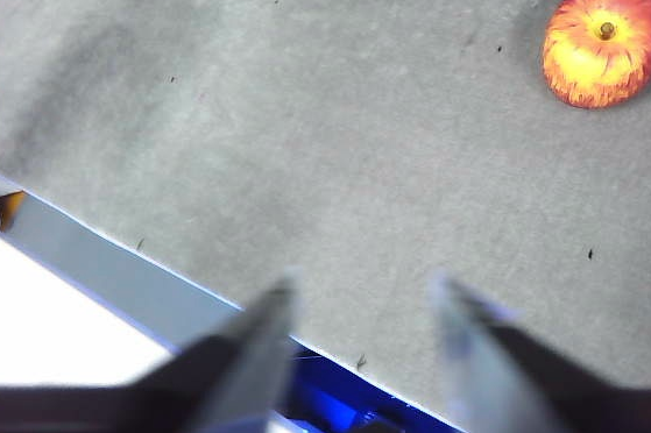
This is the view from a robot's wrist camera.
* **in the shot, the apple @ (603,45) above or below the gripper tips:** above
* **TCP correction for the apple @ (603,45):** right: 137 millimeters; up: 37 millimeters
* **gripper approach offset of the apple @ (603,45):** 199 millimeters
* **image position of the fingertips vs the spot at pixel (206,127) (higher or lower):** lower
